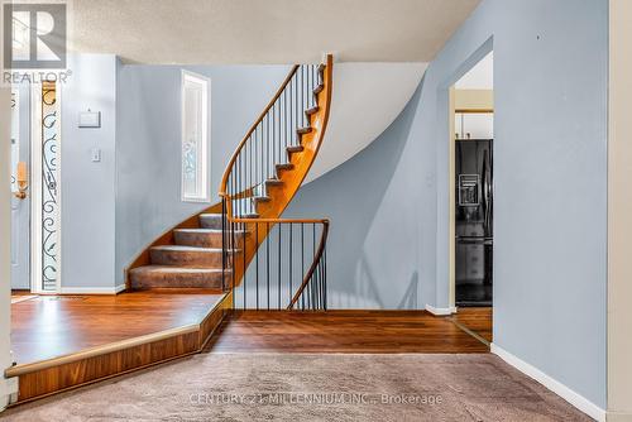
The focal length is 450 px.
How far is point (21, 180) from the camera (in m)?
4.492
